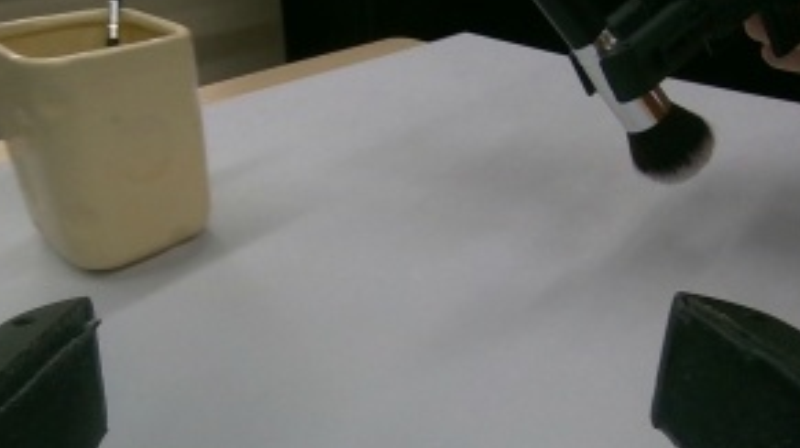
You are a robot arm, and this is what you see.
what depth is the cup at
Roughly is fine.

25cm

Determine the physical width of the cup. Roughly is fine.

9cm

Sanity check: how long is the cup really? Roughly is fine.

13cm

